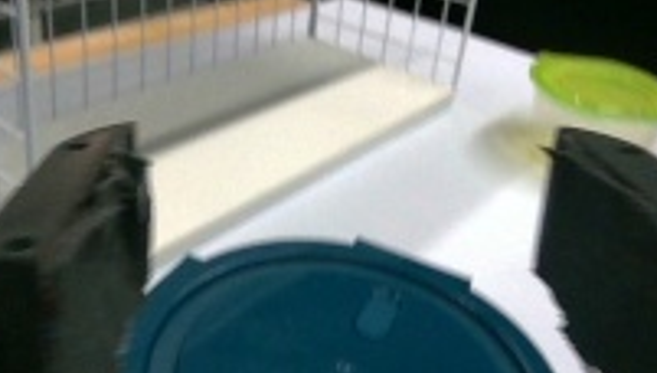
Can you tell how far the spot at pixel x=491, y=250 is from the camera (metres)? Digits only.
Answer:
0.429
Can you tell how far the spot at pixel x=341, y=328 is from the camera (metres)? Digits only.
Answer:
0.249
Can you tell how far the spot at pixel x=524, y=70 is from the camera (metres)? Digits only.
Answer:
0.696
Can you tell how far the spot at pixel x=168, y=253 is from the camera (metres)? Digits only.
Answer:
0.372
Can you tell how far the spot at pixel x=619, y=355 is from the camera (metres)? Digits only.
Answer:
0.087
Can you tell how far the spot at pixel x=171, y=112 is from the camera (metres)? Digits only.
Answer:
0.492
